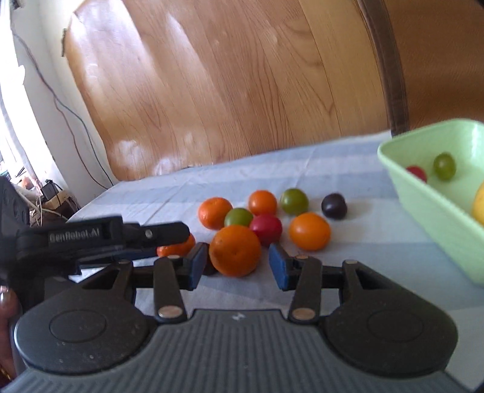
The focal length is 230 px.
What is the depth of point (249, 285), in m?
0.167
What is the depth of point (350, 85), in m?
0.303
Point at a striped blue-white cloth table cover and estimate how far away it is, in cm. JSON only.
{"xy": [378, 234], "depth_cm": 15.8}
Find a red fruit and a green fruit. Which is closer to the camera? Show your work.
Red fruit: at (266, 225), depth ≈ 19.1 cm
Green fruit: at (295, 202), depth ≈ 21.4 cm
Comparison: 19.1 < 21.4
Answer: red fruit
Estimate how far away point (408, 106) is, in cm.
26.5
